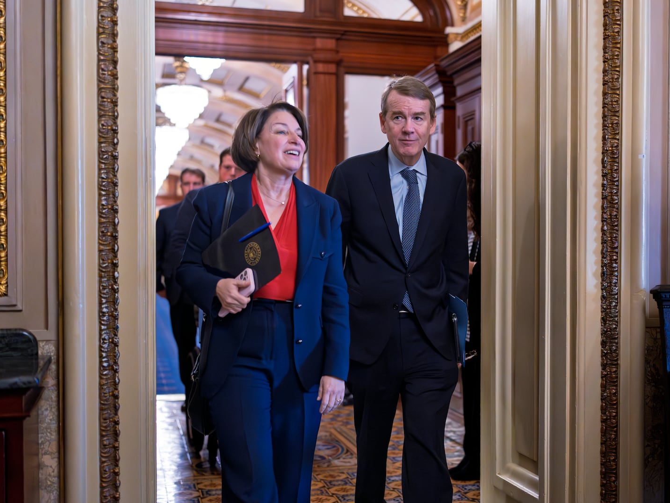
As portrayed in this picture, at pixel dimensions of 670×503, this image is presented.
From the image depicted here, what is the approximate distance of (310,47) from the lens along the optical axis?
24.0 feet

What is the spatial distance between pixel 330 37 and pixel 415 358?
5006mm

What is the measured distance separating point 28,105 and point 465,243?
1660 millimetres

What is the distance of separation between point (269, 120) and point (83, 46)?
616 millimetres

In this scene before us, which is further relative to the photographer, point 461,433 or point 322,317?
point 461,433

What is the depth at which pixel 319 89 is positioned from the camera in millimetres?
7335

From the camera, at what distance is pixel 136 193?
97.0 inches

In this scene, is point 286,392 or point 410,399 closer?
point 286,392

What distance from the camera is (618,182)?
299 cm

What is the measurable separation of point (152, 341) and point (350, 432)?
10.7 feet

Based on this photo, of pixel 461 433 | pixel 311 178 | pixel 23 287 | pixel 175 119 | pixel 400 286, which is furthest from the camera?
pixel 175 119

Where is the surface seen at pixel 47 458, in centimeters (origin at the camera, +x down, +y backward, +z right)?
(62, -233, -86)

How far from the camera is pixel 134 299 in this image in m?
2.47

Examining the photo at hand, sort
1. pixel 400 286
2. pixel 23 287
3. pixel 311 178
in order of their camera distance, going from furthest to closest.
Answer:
1. pixel 311 178
2. pixel 400 286
3. pixel 23 287

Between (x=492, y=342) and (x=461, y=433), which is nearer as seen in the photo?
(x=492, y=342)

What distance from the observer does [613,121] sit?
299 centimetres

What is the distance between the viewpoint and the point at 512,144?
341 centimetres

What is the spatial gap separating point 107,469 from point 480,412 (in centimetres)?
180

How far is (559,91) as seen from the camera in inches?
121

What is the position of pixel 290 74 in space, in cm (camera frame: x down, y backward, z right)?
(-186, -825, -46)

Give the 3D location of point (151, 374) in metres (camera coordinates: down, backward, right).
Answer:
(0.39, -2.50, -0.59)

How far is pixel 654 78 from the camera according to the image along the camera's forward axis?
304cm

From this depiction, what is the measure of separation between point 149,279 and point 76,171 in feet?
1.34
